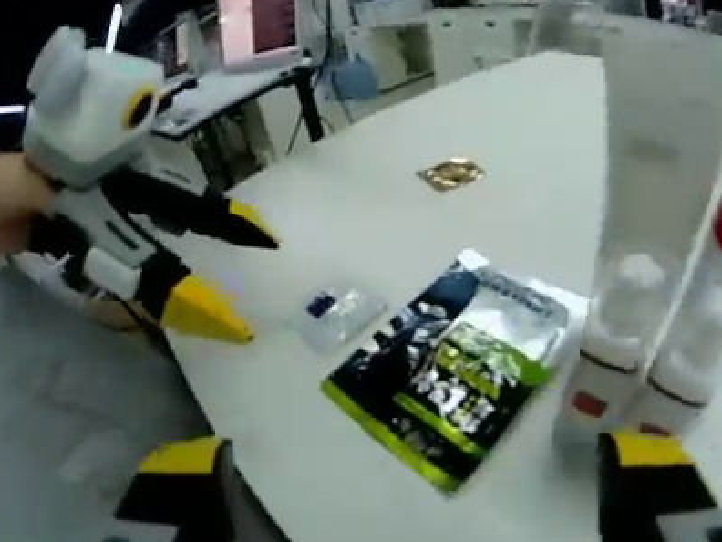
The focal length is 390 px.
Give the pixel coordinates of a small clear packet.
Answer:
[332, 312]

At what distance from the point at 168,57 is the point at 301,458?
5.347 ft

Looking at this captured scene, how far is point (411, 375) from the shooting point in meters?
0.228

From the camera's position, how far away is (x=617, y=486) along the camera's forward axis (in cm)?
6.8

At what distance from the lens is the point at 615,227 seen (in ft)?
0.453

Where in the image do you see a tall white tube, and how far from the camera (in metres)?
(651, 181), 0.114 metres

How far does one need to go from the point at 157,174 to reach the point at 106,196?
0.045 meters

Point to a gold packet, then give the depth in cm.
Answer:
(453,174), 41.8 cm

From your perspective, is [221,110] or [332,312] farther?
[221,110]

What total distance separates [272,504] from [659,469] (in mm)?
194

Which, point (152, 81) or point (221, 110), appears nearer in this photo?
point (152, 81)

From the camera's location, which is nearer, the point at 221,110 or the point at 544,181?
the point at 544,181

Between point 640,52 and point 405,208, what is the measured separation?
0.970ft

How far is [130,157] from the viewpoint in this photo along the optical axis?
204 mm

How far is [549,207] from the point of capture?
1.069ft

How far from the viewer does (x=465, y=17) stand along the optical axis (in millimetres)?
2318

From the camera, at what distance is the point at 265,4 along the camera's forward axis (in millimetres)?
561

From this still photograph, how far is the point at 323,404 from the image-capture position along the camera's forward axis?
0.765 feet

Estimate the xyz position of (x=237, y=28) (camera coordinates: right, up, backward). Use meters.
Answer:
(-0.276, 0.500, -0.655)

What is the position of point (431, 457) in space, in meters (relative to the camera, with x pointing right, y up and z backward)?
(0.035, -0.100, -0.185)
